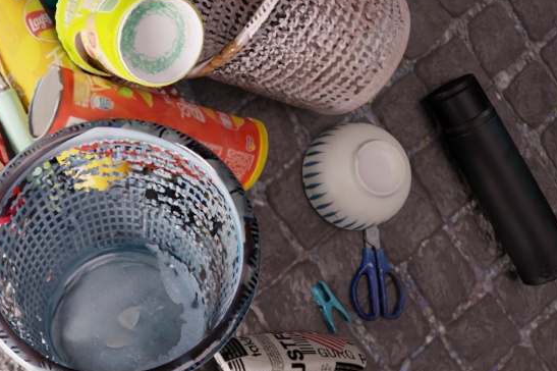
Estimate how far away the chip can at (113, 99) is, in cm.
84.9
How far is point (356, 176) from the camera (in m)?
0.959
